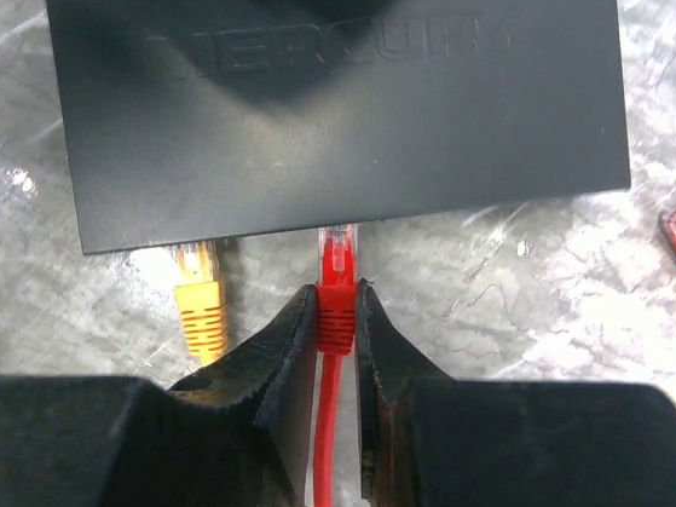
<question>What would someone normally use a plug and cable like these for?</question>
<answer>Connecting devices to a wired network</answer>
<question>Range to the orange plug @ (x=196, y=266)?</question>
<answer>0.147 m</answer>
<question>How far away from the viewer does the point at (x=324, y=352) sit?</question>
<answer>0.145 m</answer>
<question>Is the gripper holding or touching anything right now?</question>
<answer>Yes, its black fingers are closed around the red plug at the end of a red cable.</answer>
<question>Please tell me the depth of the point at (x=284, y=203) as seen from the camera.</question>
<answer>0.130 m</answer>
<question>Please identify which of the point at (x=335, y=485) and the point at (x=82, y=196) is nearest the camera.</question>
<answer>the point at (x=82, y=196)</answer>
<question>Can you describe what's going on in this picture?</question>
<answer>A black gripper reaches up from the bottom of the view toward a dark box with the word MERCURY on it. Between its fingers is a red cable's plug, right at the edge of the box, and a yellow plug sits to the left. Everything rests on a mottled grey surface, with part of a small red object at the right edge.</answer>
